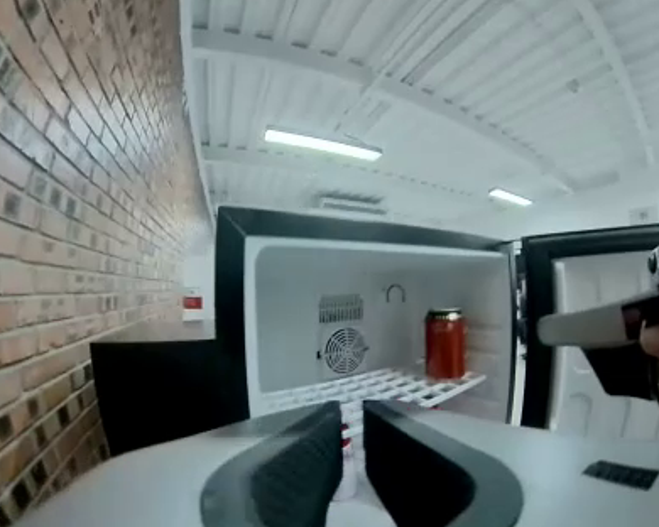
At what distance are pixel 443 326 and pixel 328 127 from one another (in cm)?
250.2

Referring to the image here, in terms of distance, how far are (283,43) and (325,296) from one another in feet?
6.178

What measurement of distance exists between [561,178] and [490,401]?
173.35 inches

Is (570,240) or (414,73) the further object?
(414,73)

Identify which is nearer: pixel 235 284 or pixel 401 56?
pixel 235 284

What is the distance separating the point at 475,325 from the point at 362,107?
224.8 centimetres

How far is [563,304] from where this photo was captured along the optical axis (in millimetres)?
270

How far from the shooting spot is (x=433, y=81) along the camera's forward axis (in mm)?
1721

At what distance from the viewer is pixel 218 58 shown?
53.76 inches

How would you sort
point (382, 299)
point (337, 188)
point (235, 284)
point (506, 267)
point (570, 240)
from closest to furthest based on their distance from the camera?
point (235, 284) < point (570, 240) < point (506, 267) < point (382, 299) < point (337, 188)

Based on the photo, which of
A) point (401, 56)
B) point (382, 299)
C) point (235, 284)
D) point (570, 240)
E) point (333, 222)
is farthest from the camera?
point (401, 56)

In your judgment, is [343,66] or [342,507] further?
[343,66]

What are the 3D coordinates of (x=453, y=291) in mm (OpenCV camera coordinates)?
(224, 50, 428)

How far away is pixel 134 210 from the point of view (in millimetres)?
873

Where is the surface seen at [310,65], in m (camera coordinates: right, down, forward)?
(-0.146, -1.370, 1.514)

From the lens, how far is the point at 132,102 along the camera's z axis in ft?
2.210

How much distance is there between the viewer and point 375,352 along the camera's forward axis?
1.498 feet

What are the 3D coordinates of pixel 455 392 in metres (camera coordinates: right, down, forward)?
(0.183, 0.189, 0.322)

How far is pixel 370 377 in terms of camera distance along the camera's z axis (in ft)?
1.345

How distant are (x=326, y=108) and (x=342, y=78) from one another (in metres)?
0.533

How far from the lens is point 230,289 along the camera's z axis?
0.179 meters

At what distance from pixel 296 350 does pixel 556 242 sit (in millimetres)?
427

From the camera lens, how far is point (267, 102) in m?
1.999
